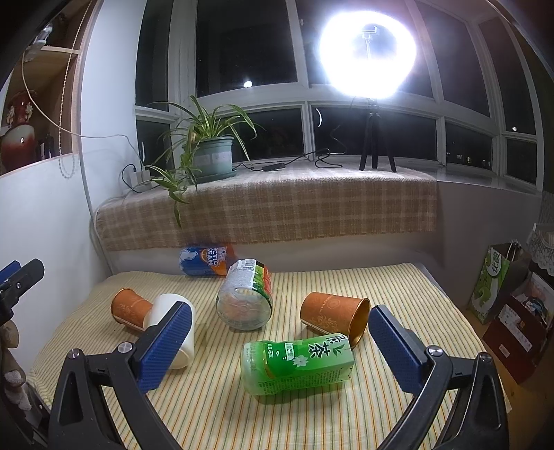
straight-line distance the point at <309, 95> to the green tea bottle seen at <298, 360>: 1179 mm
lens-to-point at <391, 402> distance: 168 mm
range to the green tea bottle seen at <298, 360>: 196 mm
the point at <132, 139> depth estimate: 623 mm
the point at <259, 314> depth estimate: 290 mm
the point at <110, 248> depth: 505 mm
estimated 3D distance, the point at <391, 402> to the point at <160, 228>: 563 mm
